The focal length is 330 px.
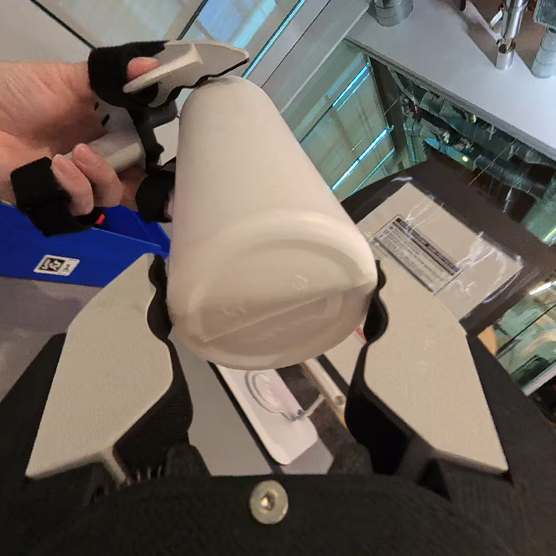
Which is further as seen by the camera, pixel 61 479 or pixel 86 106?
pixel 86 106

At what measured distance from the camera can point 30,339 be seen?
33.7cm

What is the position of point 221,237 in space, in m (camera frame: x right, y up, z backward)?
(-0.017, 0.012, -0.096)

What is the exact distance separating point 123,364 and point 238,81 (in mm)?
197

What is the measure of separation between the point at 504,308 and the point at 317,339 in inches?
16.86

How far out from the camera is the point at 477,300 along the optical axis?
451 millimetres

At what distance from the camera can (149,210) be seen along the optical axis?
0.772ft

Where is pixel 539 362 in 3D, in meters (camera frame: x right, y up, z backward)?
(3.741, -1.207, -4.821)

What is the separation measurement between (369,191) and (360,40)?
3386 millimetres

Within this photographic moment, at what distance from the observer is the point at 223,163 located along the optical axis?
0.127 m

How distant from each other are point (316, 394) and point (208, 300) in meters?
0.807

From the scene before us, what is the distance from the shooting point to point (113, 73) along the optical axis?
0.186m

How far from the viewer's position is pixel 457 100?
267.9 cm

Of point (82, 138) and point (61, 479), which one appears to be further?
point (82, 138)

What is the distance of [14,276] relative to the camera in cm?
37.4

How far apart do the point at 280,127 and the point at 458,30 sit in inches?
140.09

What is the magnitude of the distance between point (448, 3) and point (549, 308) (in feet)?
12.478

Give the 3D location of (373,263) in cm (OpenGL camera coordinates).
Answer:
(3.3, 0.5, -11.4)

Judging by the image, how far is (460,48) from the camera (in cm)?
268.6

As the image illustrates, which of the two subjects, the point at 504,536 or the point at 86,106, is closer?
the point at 504,536

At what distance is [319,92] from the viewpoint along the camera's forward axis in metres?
3.520
